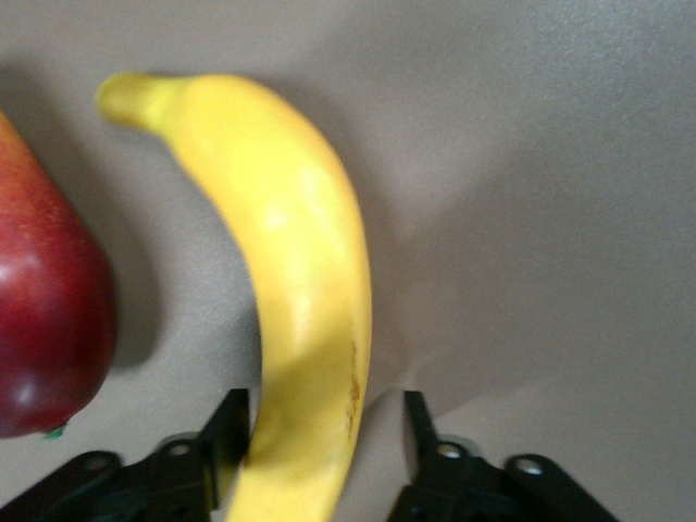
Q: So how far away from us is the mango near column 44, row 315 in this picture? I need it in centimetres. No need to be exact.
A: 12
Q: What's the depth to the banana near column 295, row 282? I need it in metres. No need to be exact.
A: 0.12
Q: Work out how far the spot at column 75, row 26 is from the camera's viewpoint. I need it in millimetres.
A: 146
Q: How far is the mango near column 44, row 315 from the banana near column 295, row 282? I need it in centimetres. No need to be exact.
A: 8
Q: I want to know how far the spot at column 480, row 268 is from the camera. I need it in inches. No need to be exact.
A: 6
